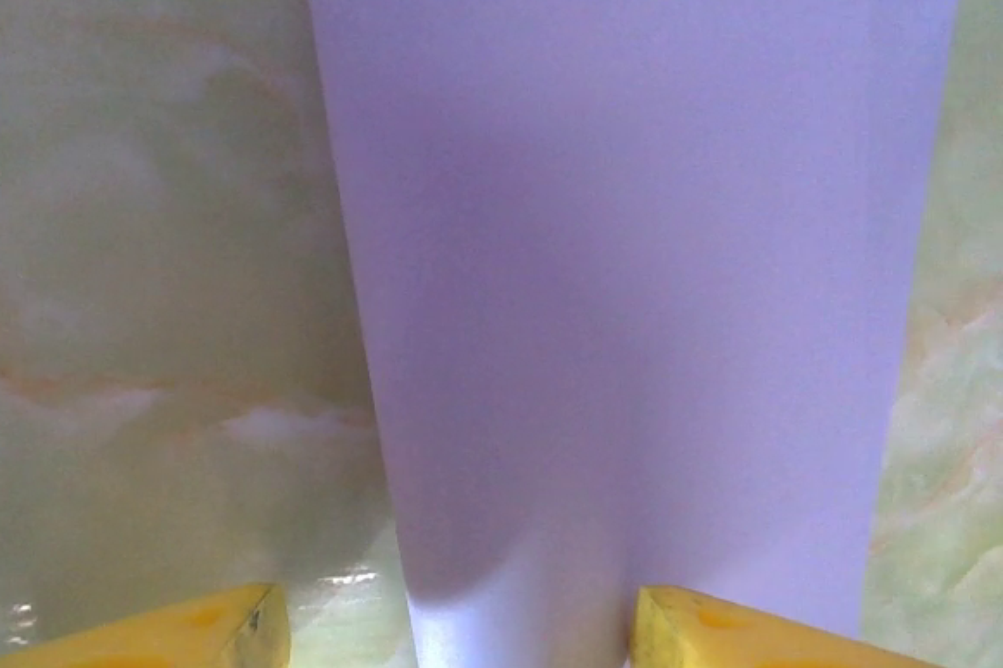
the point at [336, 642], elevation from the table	0.0 cm
